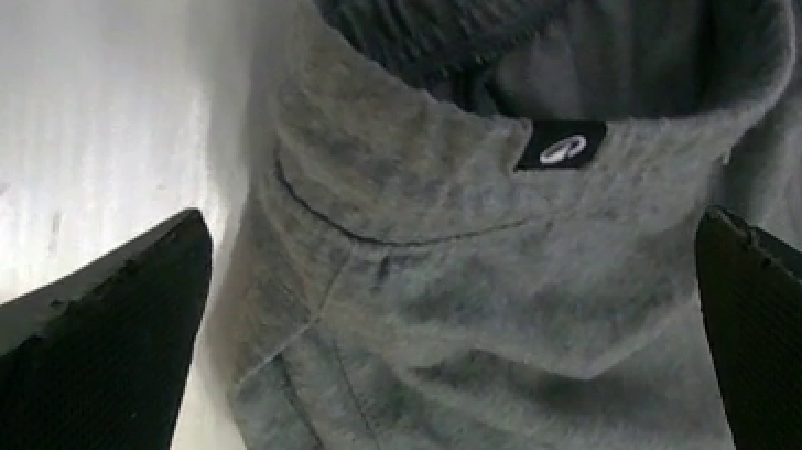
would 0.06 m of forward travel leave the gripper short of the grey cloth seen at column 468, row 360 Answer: nope
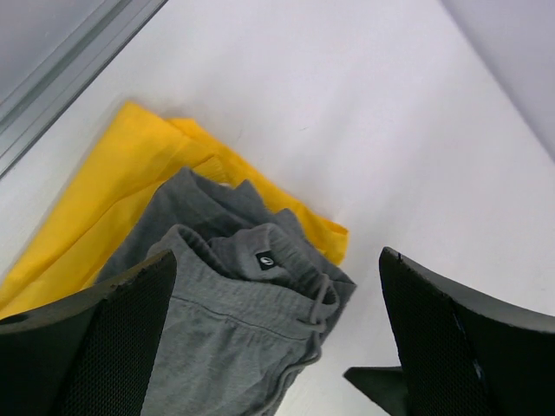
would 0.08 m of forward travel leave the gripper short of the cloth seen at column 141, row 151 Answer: yep
